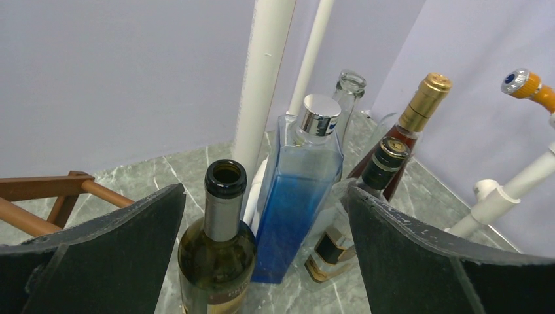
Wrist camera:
In three-dimensional space, how far apart are the wine rack at (46, 197) and the wine bottle at (219, 241), in inches?
7.4 in
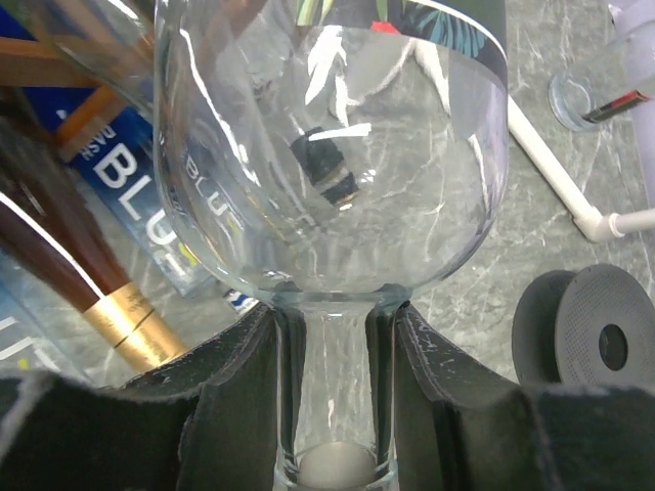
In three-dimensional space, how far apart are the spot at (199, 88) and the spot at (493, 235), in inches?
19.8 in
